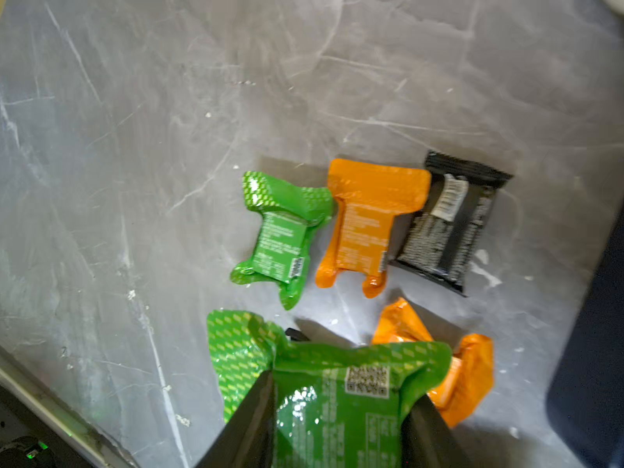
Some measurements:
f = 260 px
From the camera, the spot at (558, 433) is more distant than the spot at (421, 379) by 8.4 centimetres.
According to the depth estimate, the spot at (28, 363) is 27.9 centimetres from the camera.
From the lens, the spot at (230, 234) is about 22.0 centimetres away.
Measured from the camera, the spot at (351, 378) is 7.2 centimetres away.
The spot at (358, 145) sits 19.4 centimetres from the camera.
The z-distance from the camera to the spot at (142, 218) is 24.5 centimetres.
